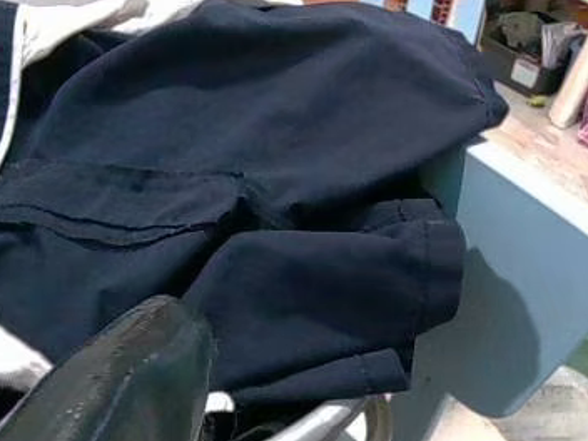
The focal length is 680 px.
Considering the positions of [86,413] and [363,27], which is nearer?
[86,413]

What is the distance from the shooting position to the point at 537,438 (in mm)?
993

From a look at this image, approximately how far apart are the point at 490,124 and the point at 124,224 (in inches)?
9.54

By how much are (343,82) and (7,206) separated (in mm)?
208

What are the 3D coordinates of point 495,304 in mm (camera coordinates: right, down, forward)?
(134, 56, 435)

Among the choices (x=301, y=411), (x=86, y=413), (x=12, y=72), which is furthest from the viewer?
(x=12, y=72)

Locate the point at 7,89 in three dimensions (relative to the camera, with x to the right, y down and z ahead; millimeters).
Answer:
(-171, -78, 442)

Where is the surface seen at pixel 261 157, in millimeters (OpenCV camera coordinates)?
(-17, -34, 384)

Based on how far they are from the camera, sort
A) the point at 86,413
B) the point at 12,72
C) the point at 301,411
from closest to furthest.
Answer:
the point at 86,413
the point at 301,411
the point at 12,72

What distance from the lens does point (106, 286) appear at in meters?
0.351

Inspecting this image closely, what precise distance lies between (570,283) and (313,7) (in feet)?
0.837

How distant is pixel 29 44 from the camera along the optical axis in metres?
0.438

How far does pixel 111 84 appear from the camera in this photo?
1.412 ft

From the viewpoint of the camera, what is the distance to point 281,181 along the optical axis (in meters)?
0.374

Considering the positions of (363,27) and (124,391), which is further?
(363,27)

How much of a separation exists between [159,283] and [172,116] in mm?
114

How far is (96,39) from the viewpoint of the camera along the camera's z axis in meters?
0.449

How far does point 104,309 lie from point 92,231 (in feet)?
0.169

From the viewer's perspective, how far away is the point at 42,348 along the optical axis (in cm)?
33.2

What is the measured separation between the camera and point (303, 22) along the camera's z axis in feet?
1.478

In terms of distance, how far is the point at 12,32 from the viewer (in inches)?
17.34

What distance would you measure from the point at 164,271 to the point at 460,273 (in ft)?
0.501

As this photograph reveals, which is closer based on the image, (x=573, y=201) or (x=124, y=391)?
(x=124, y=391)
